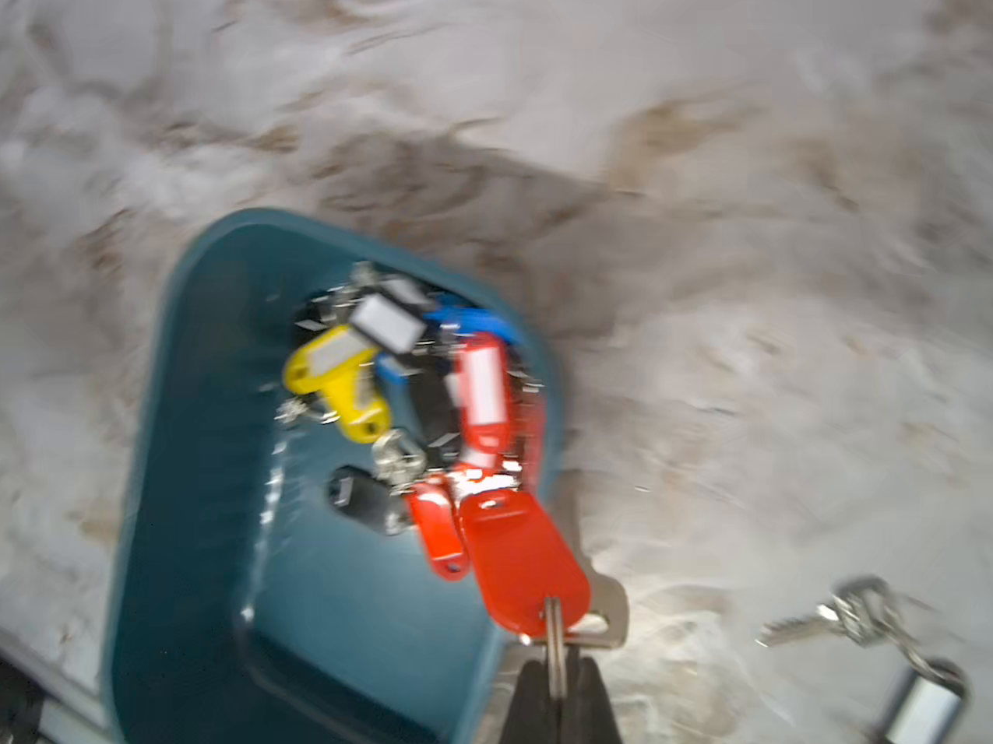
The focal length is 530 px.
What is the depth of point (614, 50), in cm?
21.5
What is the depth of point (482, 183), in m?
0.234
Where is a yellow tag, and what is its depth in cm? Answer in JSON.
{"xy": [325, 366], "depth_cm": 23.6}
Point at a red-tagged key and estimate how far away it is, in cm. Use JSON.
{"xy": [429, 500], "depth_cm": 24.1}
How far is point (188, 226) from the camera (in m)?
0.274
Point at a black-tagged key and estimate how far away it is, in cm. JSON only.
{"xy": [927, 704], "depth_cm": 20.8}
